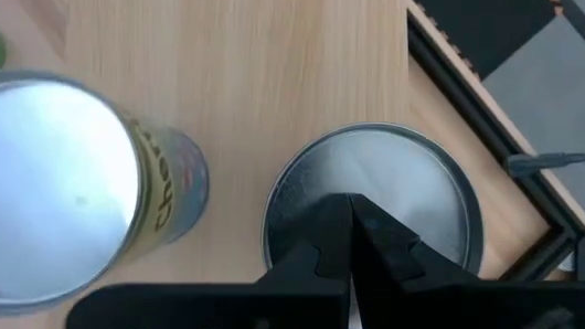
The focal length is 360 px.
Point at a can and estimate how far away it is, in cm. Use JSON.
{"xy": [88, 180], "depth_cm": 10.4}
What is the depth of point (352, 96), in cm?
21.3
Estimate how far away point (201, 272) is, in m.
0.194
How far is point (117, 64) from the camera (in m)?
0.201
